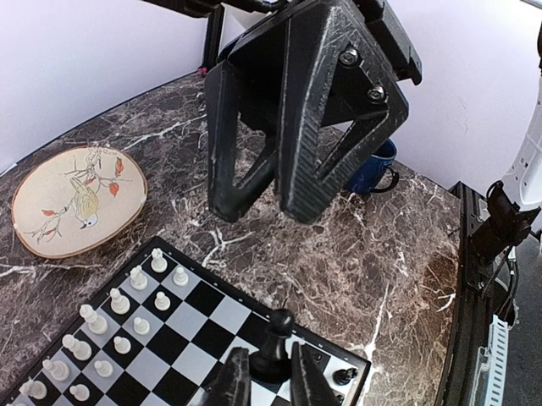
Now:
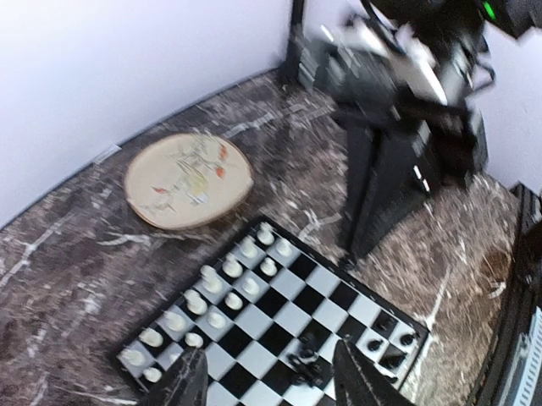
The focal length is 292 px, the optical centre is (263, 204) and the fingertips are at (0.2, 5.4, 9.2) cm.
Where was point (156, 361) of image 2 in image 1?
out of view
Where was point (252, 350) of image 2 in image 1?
[149, 403]
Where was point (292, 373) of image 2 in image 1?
out of view
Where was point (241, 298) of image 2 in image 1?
[130, 339]
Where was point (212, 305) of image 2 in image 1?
[98, 350]
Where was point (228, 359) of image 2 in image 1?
out of view
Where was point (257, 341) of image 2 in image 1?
[154, 392]
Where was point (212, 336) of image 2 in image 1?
[101, 387]
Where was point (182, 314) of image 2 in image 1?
[67, 360]
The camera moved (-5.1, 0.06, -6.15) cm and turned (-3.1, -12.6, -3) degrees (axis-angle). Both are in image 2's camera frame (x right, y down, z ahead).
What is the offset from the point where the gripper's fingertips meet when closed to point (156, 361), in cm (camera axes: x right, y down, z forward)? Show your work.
Same point in image 1: out of view, so can't triangulate
Depth ≈ 27.3 cm
Right of the camera ≈ -11.8 cm
Down from the camera ≈ 17.3 cm
From the fingertips = (right, down, depth) - fingertips = (-11.8, 17.3, 27.3) - (0.2, 5.4, 9.2) = (-12.0, 11.9, 18.1) cm
Between the fingers? no
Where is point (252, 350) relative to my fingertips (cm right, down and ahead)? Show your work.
Same point in image 1: (149, 403)
Lens distortion: too large to triangulate
Depth ≈ 29.0 cm
Right of the camera ≈ -1.2 cm
Down from the camera ≈ 16.0 cm
From the fingertips = (right, down, depth) - fingertips = (-1.2, 16.0, 29.0) - (0.2, 5.4, 9.2) = (-1.4, 10.6, 19.8) cm
Between the fingers? no
